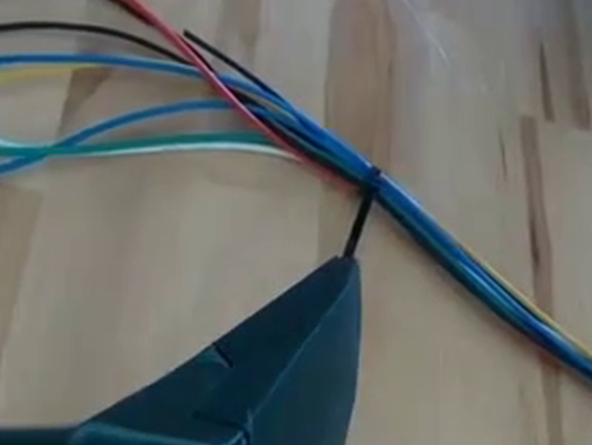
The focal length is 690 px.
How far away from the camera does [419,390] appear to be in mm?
238

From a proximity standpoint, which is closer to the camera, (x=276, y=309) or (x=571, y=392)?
(x=276, y=309)

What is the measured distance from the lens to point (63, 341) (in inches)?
8.34

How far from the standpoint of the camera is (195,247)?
0.763 ft

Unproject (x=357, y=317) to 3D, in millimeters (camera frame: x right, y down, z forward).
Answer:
(9, 13, 98)

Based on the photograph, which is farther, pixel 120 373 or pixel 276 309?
pixel 120 373

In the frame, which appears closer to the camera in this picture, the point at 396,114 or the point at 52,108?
the point at 52,108

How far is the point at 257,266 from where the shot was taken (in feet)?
0.775

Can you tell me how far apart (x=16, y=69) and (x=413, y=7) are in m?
0.160

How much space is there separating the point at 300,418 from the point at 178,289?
6.23 inches

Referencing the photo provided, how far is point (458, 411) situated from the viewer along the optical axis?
0.240 m

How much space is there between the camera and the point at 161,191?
236 mm

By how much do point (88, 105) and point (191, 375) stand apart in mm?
185

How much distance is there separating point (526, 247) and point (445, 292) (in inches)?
1.77

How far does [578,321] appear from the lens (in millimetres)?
268

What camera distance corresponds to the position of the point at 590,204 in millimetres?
291

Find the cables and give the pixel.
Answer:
(445, 249)

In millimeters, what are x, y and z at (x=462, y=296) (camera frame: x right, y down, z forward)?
(63, 28, 256)

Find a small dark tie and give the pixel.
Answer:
(368, 197)
